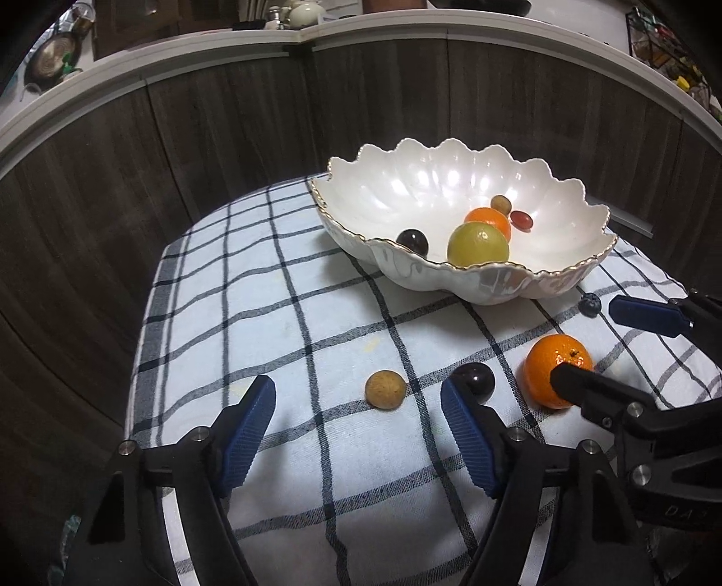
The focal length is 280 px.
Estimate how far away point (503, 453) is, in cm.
6.4
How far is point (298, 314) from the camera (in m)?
0.207
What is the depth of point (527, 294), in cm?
15.3
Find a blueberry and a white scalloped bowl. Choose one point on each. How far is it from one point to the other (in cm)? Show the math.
Blueberry: at (412, 239), depth ≈ 21.8 cm
White scalloped bowl: at (422, 188), depth ≈ 31.5 cm
Difference across the image ≈ 10.0 cm
Depth difference = 31.5 − 21.8 = 9.7 cm
Distance = √(difference across the image² + depth difference²) = √(10.0² + 9.7²) = 13.9 cm
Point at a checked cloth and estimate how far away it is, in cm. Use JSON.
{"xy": [352, 493], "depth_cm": 11.6}
